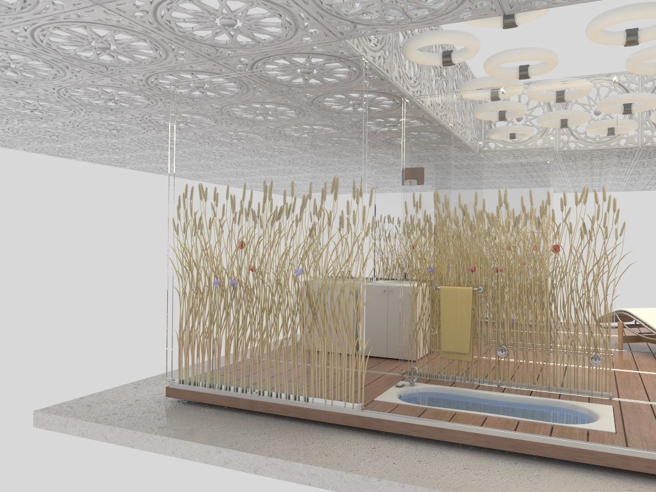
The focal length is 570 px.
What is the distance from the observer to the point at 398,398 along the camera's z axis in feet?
14.8

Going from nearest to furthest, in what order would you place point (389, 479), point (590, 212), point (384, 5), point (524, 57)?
1. point (389, 479)
2. point (384, 5)
3. point (590, 212)
4. point (524, 57)

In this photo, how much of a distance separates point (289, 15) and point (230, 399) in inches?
118

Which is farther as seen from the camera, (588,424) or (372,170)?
(372,170)

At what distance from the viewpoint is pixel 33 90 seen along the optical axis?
19.5 feet

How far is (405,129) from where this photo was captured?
209 inches

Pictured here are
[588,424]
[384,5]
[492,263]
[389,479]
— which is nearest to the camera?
[389,479]

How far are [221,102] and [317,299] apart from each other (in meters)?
1.81

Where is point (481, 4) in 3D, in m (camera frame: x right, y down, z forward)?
(1.01, -1.58, 3.72)

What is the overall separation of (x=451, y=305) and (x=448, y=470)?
1786mm

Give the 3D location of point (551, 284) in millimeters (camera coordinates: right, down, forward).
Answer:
(1874, 325, 4768)

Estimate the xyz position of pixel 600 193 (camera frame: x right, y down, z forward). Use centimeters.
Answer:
(221, -42, 461)

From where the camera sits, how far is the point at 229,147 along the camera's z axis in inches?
183

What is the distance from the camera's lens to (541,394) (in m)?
4.72

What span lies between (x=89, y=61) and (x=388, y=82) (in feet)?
8.92

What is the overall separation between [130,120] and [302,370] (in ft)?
15.1

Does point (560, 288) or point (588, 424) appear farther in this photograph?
point (560, 288)

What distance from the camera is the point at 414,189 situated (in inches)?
207

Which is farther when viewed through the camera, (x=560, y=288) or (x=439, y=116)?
(x=439, y=116)

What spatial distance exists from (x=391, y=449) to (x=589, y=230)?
240 cm

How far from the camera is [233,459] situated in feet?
12.5

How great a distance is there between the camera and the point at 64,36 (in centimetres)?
439

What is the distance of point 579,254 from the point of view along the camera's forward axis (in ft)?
15.3
